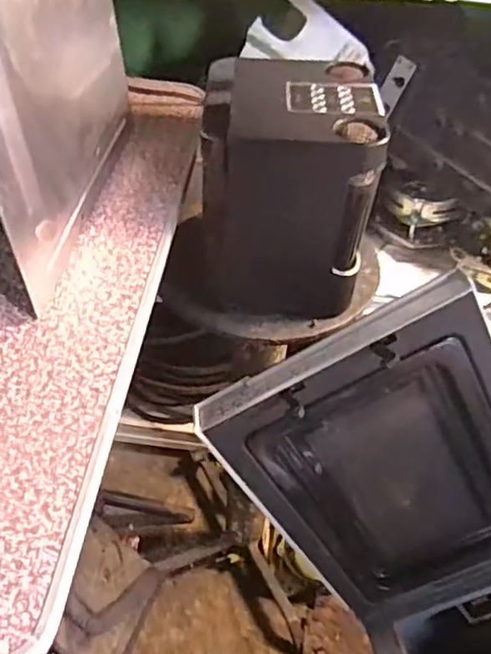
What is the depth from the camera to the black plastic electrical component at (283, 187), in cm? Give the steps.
Edges: (295, 59), (295, 319)
Real size across the line of sight: about 22.3 cm
Size in pixels = 319 - 59 = 260 px
Focal length: about 610 px
Distance from the camera = focal length * real size / size in pixels = 610 * 22.3 / 260 = 52.3 cm
